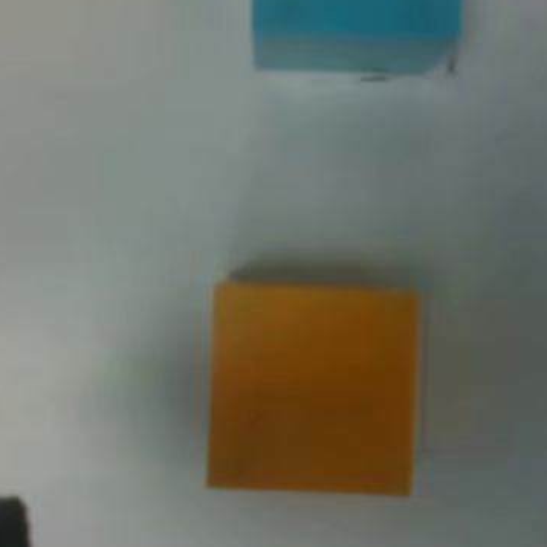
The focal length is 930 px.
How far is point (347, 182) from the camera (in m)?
0.222
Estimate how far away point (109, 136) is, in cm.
22.0
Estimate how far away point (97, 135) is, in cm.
22.0
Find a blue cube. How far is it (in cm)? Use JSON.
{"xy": [365, 2], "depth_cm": 18.2}
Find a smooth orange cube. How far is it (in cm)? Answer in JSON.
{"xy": [315, 364], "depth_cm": 18.4}
